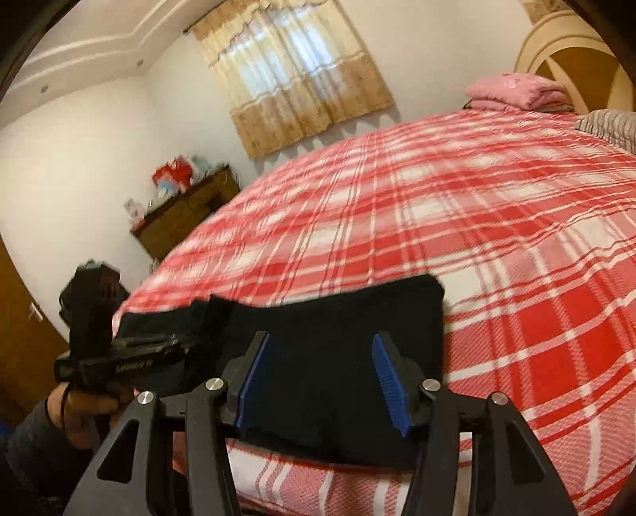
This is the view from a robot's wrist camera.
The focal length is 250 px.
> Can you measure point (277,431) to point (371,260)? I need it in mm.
About 205mm
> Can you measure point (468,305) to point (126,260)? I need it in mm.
About 2497mm
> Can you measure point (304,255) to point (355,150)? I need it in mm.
About 735mm
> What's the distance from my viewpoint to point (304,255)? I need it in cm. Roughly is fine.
About 36cm
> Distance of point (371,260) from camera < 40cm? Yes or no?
Yes
